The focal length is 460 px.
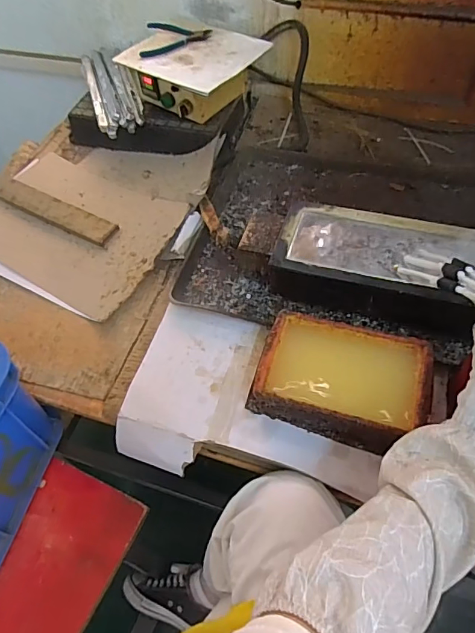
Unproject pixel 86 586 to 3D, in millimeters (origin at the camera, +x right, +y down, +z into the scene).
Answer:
(-191, 341, 582)

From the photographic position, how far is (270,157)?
0.902 metres

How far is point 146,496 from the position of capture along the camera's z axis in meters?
1.319

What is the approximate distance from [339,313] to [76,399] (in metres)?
0.406

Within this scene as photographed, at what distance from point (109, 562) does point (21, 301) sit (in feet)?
1.456

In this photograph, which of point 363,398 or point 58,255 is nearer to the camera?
point 363,398

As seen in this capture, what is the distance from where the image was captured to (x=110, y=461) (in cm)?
132.5

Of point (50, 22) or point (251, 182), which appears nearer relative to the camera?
point (251, 182)

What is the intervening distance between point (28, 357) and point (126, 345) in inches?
6.18

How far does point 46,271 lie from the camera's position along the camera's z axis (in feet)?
2.731

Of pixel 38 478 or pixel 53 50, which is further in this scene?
pixel 53 50

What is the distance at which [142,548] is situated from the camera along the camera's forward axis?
1.267 m

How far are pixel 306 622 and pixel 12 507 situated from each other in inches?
19.18

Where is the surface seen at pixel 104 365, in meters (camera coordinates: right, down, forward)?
(-0.202, 0.074, 0.702)

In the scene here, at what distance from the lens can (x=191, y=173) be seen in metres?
0.903

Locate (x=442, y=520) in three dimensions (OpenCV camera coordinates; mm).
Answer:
(160, 159, 359)

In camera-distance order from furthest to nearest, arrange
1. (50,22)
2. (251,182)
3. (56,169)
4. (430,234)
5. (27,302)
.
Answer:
1. (50,22)
2. (56,169)
3. (251,182)
4. (27,302)
5. (430,234)

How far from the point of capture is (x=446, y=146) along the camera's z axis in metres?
0.910

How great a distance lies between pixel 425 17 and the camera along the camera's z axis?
0.854 meters

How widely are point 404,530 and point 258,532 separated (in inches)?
7.32

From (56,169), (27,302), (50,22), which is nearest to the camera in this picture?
(27,302)

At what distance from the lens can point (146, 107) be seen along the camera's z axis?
981 mm

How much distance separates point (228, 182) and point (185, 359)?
0.382 m
